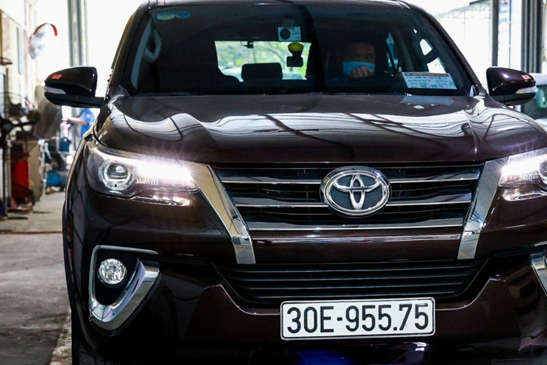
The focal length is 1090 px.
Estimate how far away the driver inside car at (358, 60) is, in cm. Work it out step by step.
Edge pixels: (359, 42), (359, 78)
Physical span ≈ 15.7 cm
Apparent span = 78 - 42 = 36 px
Distance = focal length × physical span / apparent span = 1090 × 15.7 / 36 = 475.4 cm
